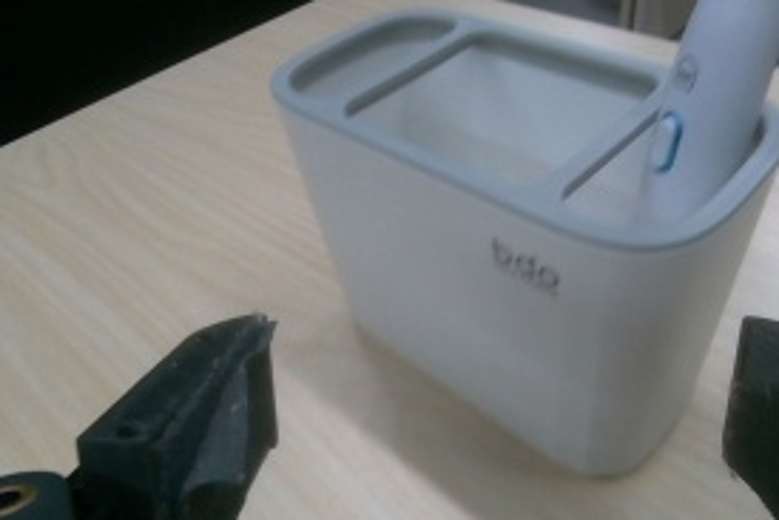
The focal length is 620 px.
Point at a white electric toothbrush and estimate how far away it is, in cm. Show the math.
Position in the image: (717, 83)
Edges: (668, 79), (761, 107)
Apparent size = √((761 - 668)² + (107 - 79)²) = 97 px
Physical size ≈ 2.3 cm
Depth = focal length · physical size / apparent size = 620 · 2.3 / 97 = 14.7 cm
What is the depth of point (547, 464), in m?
0.222
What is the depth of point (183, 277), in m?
0.308
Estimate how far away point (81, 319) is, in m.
0.294
